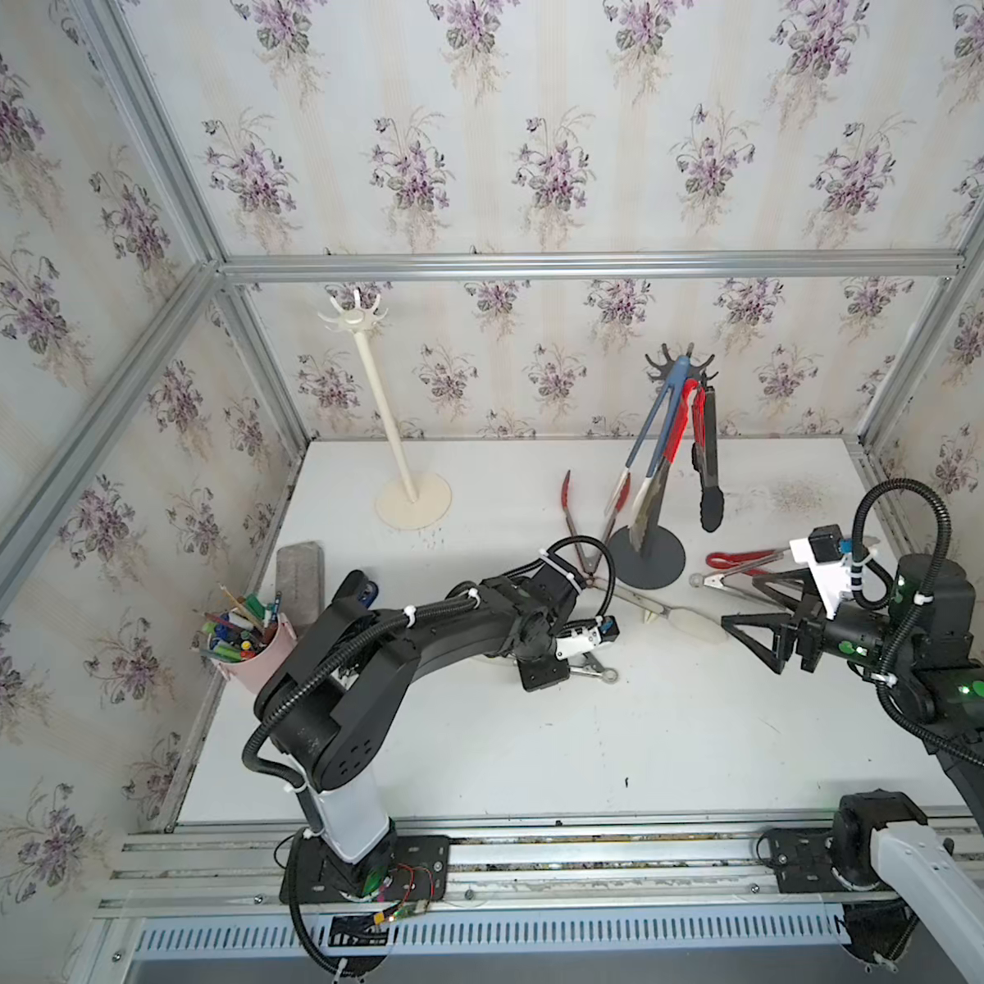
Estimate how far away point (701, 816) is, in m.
0.80
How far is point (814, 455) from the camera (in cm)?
123.1
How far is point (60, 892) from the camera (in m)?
0.67
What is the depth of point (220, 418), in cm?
99.8
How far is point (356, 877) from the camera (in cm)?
63.7
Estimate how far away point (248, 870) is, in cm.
75.8
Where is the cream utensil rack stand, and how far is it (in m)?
(410, 502), 1.120 m
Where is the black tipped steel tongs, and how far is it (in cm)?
(706, 457), 80.4 cm
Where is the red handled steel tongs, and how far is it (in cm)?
(653, 489), 84.2 cm
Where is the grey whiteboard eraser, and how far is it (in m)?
(300, 578), 0.983 m
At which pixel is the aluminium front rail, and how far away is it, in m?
(705, 864), 0.763 m
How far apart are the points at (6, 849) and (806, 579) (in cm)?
89.8
